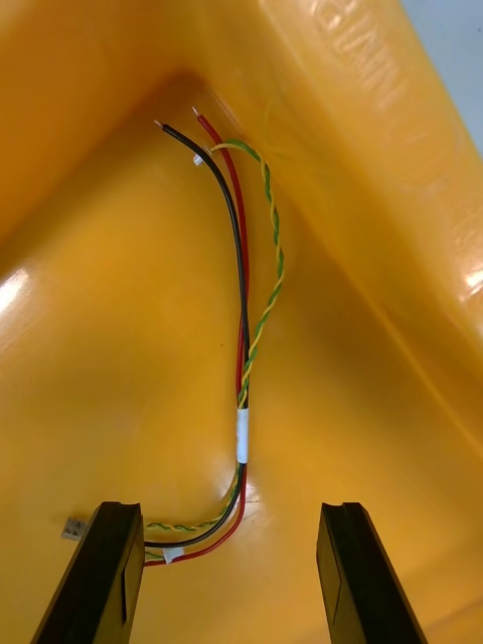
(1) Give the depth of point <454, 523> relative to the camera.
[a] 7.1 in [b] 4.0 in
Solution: a
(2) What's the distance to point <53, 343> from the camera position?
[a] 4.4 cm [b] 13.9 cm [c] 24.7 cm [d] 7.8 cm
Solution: b
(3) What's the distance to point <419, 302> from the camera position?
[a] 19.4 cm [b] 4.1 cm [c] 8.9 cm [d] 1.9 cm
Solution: c
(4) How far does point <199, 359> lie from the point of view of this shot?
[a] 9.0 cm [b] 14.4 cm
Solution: b
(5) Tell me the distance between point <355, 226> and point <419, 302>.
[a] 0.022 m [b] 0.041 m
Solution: a
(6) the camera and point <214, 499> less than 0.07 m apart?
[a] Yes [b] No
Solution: b
